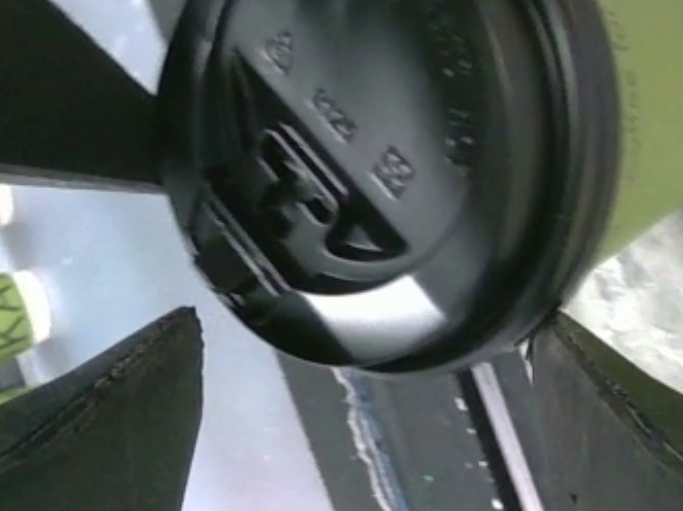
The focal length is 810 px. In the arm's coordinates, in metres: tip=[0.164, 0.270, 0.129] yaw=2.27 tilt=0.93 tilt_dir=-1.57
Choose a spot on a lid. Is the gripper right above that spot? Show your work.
Lid: at (386, 169)
Where the gripper would land: (366, 326)
Error right in the image ≈ 0.015 m
Error up in the image ≈ 0.033 m
Image right, in the arm's axes = (cos(yaw), sin(yaw)) = (cos(2.27), sin(2.27)) = (-0.644, 0.765)
Image up, in the arm's axes = (-sin(yaw), cos(yaw)) = (-0.765, -0.644)
Move = error right × image right + error up × image up = 0.015 × (-0.644, 0.765) + 0.033 × (-0.765, -0.644) = (-0.035, -0.010) m
Target = tip + move = (0.164, 0.270) + (-0.035, -0.010) = (0.129, 0.260) m
Length of the move = √((-0.035)² + (-0.010)²) = 0.036 m
Lined up (within 0.02 m)? 0.036 ≥ 0.02, so no
